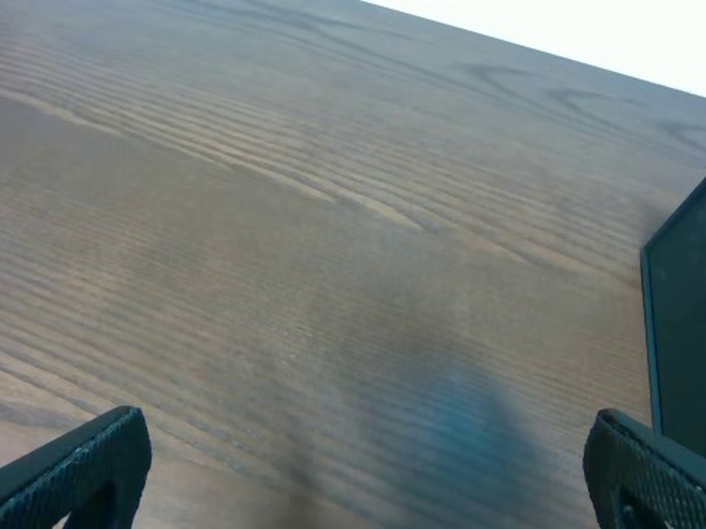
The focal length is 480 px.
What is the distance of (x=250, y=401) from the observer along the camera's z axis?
223 mm

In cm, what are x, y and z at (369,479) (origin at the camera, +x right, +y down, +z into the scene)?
(0.7, 9.4, 20.7)

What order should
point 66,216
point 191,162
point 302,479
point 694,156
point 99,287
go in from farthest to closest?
point 694,156 → point 191,162 → point 66,216 → point 99,287 → point 302,479

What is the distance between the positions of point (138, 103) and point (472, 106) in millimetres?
279

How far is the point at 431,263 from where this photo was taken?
11.63 inches

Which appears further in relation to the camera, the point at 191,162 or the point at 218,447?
the point at 191,162

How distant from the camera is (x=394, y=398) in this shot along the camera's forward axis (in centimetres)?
23.4

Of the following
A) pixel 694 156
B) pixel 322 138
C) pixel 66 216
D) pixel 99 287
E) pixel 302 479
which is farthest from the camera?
pixel 694 156

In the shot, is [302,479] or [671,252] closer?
[302,479]

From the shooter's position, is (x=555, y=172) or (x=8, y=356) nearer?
(x=8, y=356)

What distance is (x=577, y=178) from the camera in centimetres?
37.9

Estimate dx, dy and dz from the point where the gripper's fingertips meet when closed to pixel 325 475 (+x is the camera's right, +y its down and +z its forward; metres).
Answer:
(-0.013, 0.058, 0.111)

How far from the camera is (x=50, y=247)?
10.45 inches

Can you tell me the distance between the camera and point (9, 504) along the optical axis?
6.1 cm

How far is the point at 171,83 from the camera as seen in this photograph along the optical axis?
38.7cm

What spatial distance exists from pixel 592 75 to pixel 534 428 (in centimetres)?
43.3

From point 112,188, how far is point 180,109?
98 mm

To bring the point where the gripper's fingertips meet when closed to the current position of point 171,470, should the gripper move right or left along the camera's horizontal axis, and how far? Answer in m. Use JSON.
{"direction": "left", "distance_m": 0.077}

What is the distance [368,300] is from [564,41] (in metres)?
0.440

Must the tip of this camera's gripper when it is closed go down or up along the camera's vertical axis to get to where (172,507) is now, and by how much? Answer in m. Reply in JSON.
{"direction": "down", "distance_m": 0.063}

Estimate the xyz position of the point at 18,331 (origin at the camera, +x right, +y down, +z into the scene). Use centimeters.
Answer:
(-16.1, 3.2, 23.1)

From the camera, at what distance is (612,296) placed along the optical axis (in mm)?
298

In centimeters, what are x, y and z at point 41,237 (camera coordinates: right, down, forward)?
(-17.4, -1.5, 26.9)

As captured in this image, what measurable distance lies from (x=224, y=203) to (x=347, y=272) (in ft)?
0.306

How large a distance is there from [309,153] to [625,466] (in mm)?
305

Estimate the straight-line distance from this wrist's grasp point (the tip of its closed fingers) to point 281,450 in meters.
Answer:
0.130

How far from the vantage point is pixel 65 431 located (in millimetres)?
204
